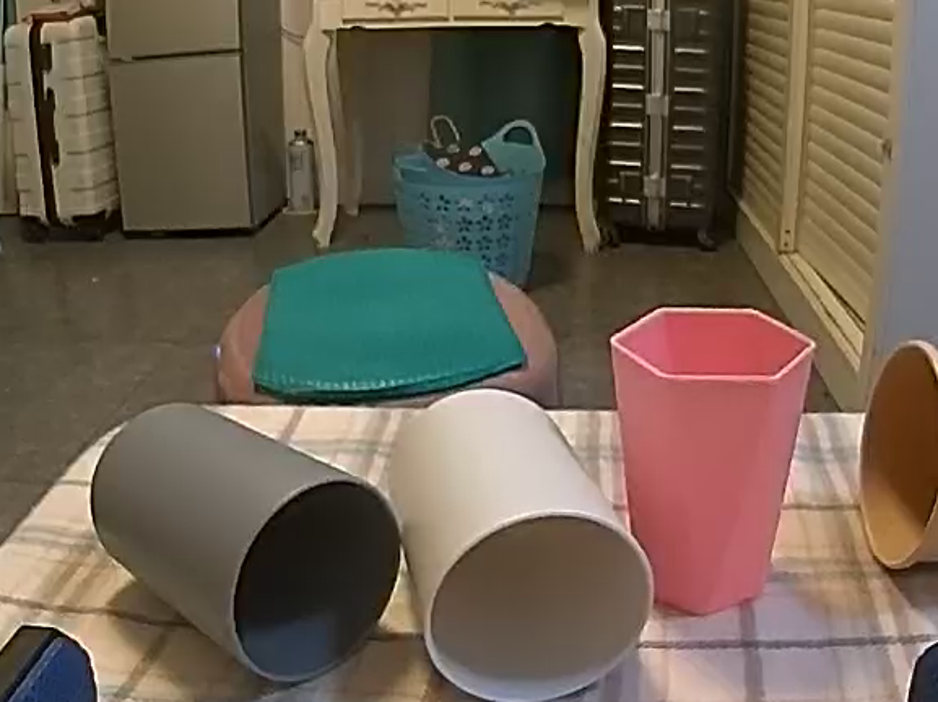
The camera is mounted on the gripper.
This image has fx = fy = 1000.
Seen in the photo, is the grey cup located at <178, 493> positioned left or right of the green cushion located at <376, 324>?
Left
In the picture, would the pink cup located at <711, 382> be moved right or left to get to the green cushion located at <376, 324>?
Left
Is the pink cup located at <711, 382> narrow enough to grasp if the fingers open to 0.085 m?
Yep
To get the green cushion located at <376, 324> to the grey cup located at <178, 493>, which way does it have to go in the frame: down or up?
Down
